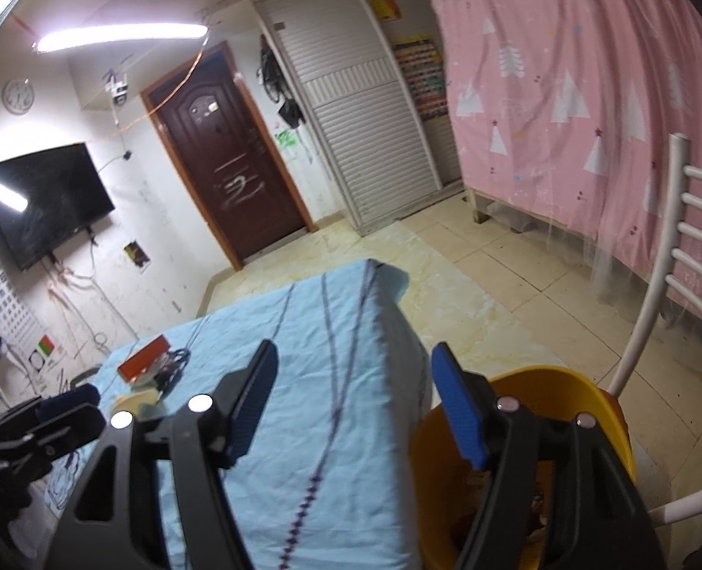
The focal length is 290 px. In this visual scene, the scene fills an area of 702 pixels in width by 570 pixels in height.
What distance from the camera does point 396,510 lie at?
125mm

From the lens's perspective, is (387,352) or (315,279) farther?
(315,279)

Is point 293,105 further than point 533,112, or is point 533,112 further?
point 293,105

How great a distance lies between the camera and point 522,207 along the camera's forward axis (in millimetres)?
1215

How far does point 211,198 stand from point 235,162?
16.09 inches

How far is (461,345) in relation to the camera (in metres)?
1.10

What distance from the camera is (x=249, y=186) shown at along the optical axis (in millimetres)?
2480

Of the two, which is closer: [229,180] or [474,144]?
[474,144]

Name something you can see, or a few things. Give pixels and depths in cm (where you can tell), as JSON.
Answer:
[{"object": "white chair", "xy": [668, 282]}, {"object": "brown door", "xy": [227, 154], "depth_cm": 230.2}, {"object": "wall TV", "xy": [43, 201]}, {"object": "yellow bin", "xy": [579, 390], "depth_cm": 21.8}]

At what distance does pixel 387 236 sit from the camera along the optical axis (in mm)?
2083

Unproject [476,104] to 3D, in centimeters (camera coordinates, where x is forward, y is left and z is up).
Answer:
(117.9, -64.9, 92.9)

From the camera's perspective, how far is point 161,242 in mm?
2029

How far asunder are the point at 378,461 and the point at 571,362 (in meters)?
1.02

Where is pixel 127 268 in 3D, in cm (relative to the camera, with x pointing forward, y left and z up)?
(147.3, 145.2, 9.4)

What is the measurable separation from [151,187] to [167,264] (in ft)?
2.69

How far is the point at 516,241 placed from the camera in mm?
1445

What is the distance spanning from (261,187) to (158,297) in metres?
1.39

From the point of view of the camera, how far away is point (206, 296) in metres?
2.46
